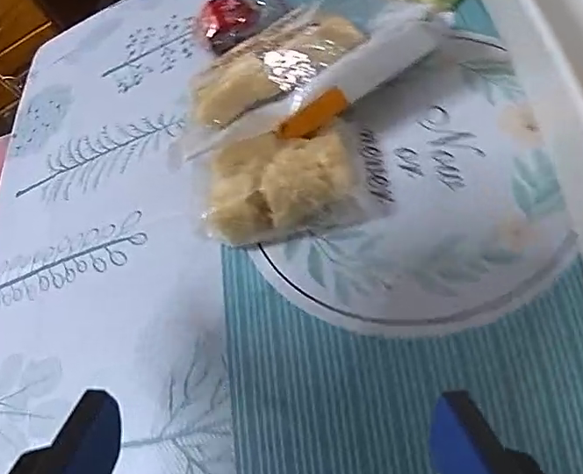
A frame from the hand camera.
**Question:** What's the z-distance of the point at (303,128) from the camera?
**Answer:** Roughly 28.0 centimeters from the viewpoint.

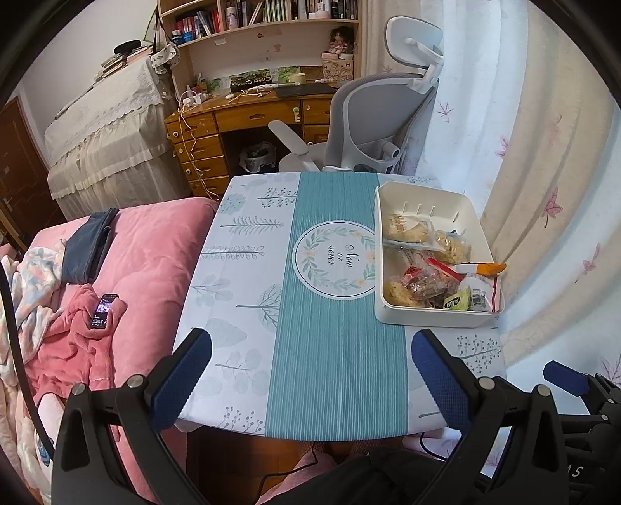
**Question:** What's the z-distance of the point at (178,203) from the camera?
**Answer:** Roughly 84.3 centimeters from the viewpoint.

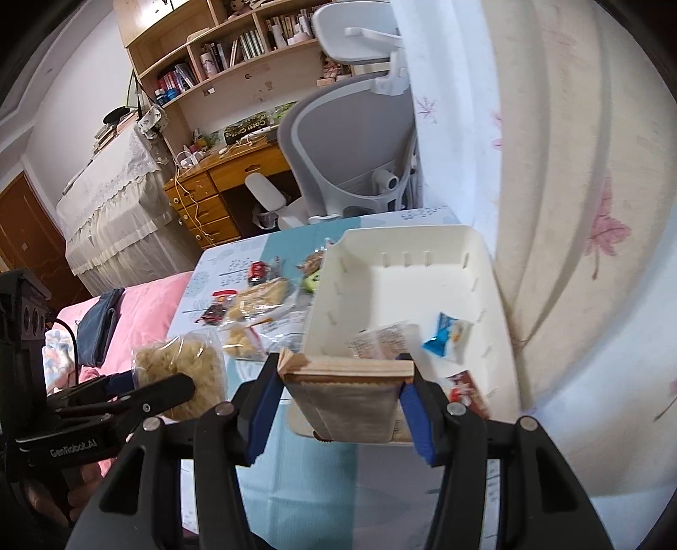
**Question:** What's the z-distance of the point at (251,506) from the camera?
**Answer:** Roughly 25.0 centimeters from the viewpoint.

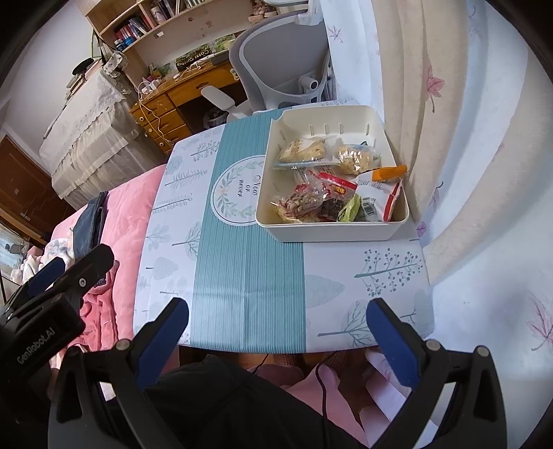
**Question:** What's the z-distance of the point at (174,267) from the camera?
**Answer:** Roughly 44.7 centimeters from the viewpoint.

